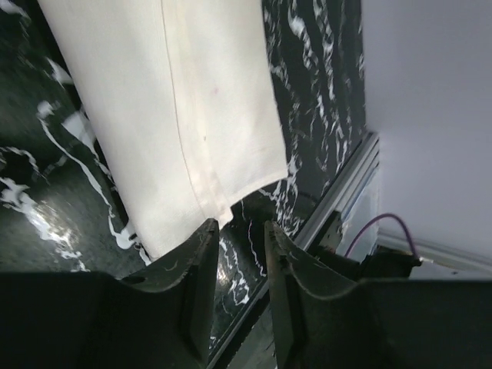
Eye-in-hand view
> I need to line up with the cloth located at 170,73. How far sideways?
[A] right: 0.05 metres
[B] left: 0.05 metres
[B]
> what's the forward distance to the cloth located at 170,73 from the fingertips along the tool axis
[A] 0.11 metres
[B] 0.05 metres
[A]
